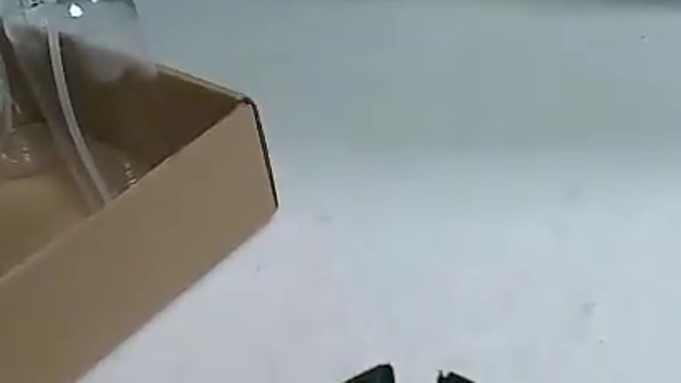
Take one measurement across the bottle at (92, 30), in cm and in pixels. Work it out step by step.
Real size ≈ 4.4 cm
Endpoints: (21, 61), (135, 12)
Size in the image = √((135 - 21)² + (61 - 12)²) = 124 px
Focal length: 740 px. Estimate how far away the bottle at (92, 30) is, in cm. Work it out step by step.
Distance = focal length × real size / size in the image = 740 × 4.4 / 124 = 26.3 cm
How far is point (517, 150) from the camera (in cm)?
34.0
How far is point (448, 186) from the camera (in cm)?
32.2
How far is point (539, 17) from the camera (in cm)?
42.0
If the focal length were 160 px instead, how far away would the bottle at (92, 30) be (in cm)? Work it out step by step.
Distance = focal length × real size / size in the image = 160 × 4.4 / 124 = 5.7 cm
